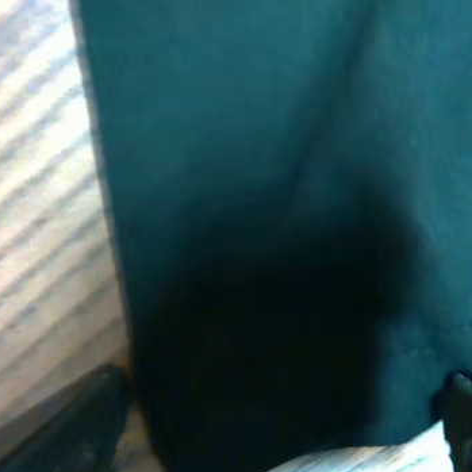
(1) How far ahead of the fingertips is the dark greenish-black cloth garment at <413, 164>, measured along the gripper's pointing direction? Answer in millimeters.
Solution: 27
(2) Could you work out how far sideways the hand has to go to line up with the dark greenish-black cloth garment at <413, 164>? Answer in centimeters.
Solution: right by 2.9
